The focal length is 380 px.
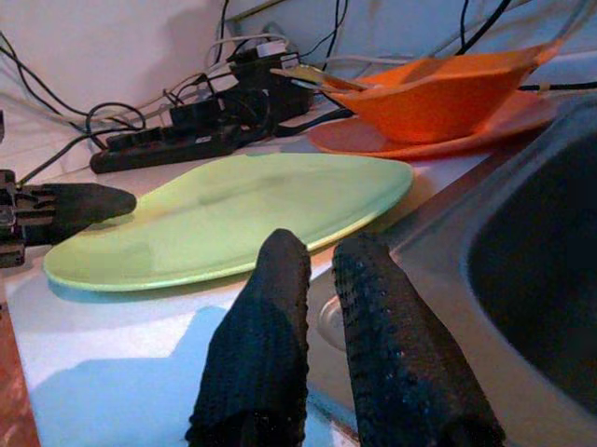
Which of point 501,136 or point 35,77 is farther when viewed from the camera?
point 35,77

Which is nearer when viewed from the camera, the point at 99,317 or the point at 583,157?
the point at 99,317

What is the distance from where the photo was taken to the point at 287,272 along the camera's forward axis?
0.271 feet

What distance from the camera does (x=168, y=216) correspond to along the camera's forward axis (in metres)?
0.290

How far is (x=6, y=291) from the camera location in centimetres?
24.7

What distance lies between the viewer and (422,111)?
0.972 feet

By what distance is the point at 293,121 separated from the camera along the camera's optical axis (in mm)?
594

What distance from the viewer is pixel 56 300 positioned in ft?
0.711

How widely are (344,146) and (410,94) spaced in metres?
0.099

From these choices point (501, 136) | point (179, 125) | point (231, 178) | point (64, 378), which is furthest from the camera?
point (179, 125)

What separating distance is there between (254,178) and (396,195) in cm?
16.1

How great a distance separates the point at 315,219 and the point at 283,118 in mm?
414

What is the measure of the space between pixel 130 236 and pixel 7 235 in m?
0.082

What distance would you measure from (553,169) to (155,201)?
1.037 ft

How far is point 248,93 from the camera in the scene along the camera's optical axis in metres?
0.560

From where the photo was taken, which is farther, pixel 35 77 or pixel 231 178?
pixel 35 77

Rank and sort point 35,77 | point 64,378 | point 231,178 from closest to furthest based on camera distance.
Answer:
point 64,378, point 231,178, point 35,77

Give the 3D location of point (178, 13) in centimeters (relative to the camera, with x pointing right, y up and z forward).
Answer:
(-24.0, 41.1, 75.4)

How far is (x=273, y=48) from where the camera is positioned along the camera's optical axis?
0.653 meters

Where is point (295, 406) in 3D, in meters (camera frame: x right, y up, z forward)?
(0.000, -0.031, 0.061)

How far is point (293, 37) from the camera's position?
71.7 centimetres

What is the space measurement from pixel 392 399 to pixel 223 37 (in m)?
0.889

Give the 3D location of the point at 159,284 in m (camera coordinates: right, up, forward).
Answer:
(-0.066, -0.033, 0.181)
